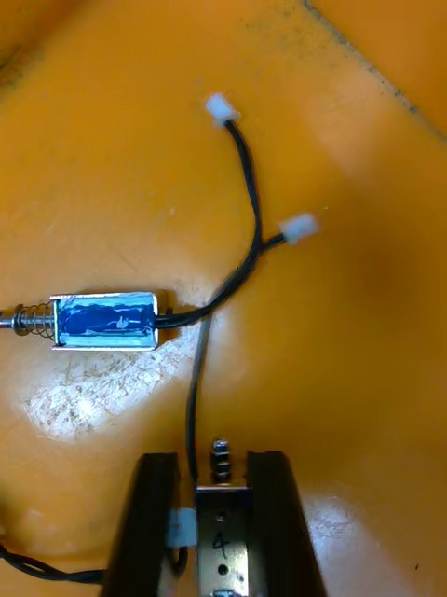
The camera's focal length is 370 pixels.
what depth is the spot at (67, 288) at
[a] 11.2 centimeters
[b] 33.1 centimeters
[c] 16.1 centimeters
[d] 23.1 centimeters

a

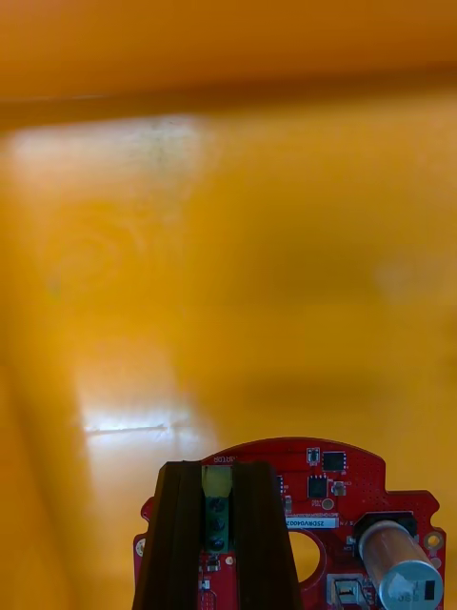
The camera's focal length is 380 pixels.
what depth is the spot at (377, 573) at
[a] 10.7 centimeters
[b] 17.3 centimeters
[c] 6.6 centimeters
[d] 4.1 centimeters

a

